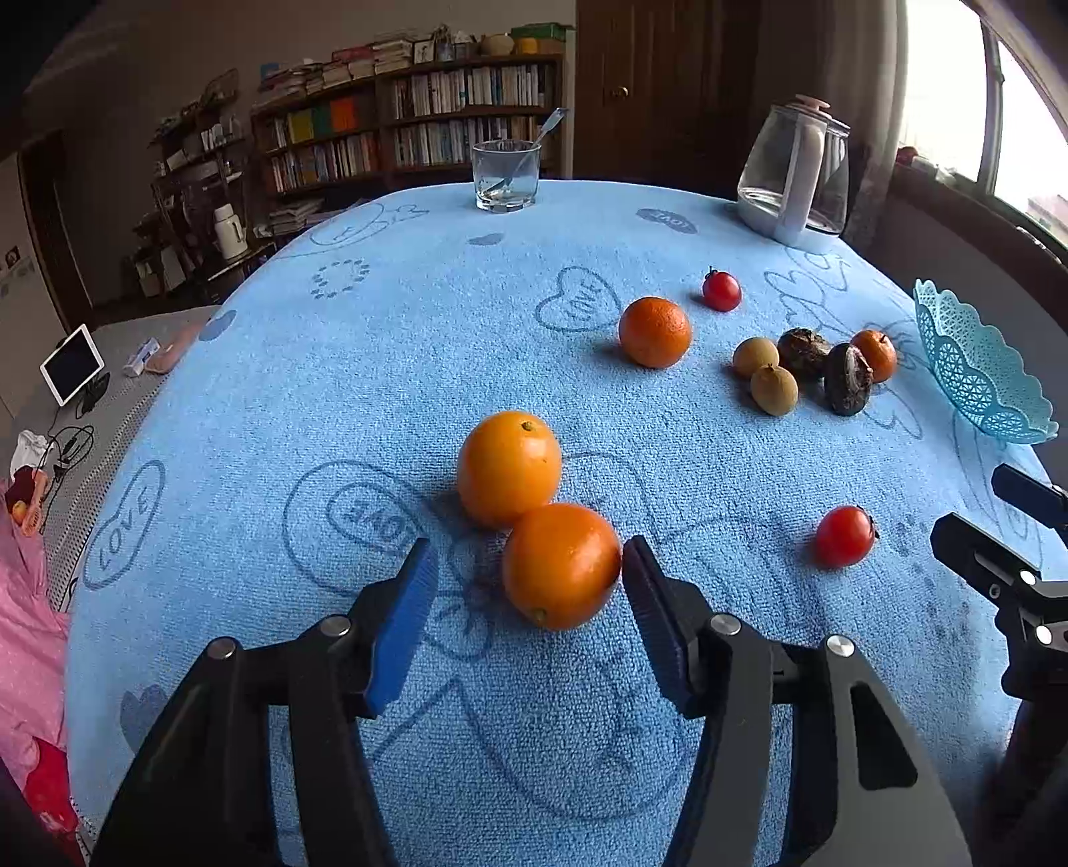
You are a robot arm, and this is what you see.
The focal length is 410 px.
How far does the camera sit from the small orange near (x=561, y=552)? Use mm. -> 110 mm
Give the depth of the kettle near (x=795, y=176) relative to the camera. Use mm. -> 294 mm
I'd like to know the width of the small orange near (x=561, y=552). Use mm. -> 34 mm
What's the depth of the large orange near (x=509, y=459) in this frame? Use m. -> 0.126 m
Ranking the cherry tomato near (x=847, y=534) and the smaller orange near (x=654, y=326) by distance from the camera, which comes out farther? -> The smaller orange
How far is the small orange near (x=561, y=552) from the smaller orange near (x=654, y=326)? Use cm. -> 13.4 cm
